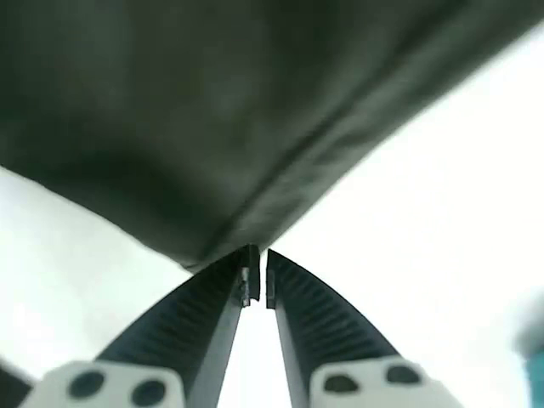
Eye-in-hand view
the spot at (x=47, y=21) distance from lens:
0.14 meters
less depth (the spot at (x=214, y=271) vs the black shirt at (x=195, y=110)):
the spot at (x=214, y=271)
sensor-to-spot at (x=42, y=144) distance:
0.16 meters
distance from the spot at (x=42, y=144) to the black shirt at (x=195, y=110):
0.07 meters
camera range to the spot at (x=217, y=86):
0.14 meters
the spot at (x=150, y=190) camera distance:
0.17 meters
